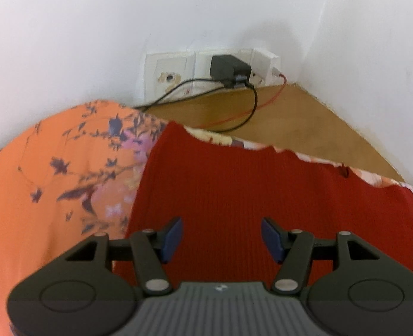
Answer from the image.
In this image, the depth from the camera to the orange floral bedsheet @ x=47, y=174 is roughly 8.9 in.
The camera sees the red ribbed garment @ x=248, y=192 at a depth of 9.7 in.
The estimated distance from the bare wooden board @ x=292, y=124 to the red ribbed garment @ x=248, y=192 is 9.4 in.
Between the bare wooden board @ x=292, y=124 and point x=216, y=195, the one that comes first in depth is point x=216, y=195.
